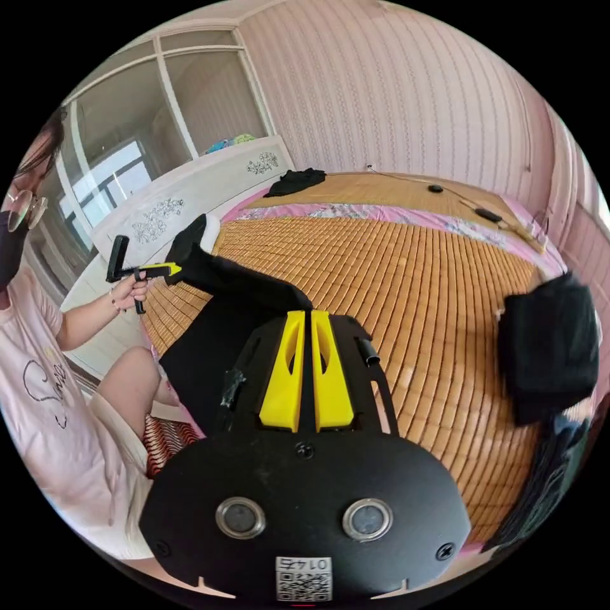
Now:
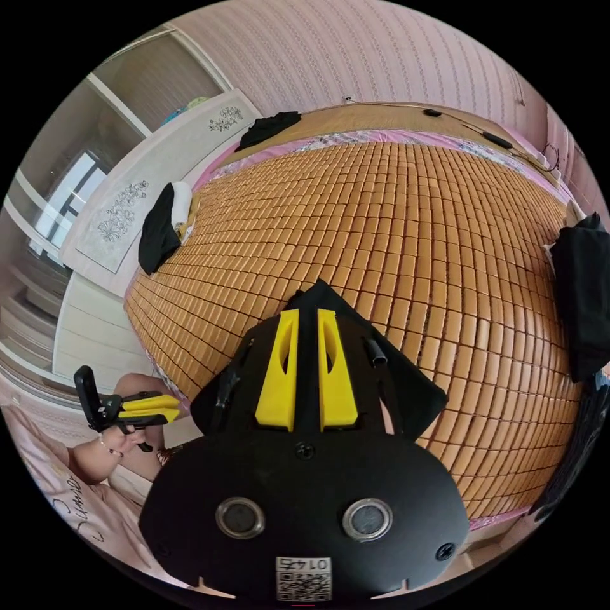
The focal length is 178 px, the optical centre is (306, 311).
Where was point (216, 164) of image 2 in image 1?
[246, 204]
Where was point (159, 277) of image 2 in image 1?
[177, 290]
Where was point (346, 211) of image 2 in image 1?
[328, 278]
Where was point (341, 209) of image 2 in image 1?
[325, 275]
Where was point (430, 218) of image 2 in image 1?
[387, 291]
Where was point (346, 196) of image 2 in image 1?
[332, 265]
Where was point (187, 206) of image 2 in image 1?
[214, 238]
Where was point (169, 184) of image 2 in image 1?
[203, 214]
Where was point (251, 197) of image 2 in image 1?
[265, 249]
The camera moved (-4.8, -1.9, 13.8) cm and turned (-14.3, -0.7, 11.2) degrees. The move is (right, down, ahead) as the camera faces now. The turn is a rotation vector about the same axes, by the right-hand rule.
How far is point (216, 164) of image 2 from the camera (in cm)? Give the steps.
Match in image 1: (246, 204)
Lens distortion: too large to triangulate
Depth by eye ≈ 102.4 cm
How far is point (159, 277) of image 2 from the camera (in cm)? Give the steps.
Match in image 1: (177, 290)
Lens distortion: too large to triangulate
Depth by eye ≈ 57.5 cm
